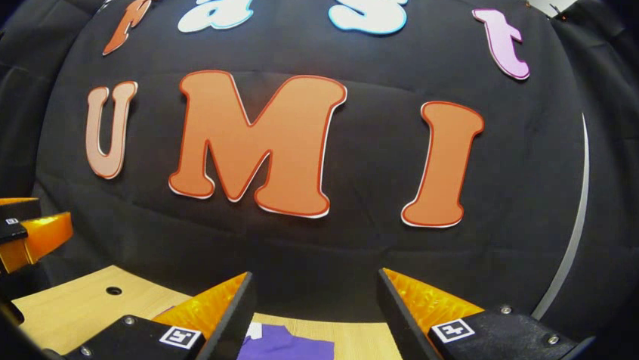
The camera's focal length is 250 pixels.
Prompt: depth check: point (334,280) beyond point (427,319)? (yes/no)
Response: yes

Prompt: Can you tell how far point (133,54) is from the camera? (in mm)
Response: 184 mm

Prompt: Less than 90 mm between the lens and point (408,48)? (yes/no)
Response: no

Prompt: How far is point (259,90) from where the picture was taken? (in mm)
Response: 176 mm

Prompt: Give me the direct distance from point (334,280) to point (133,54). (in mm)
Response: 362 mm

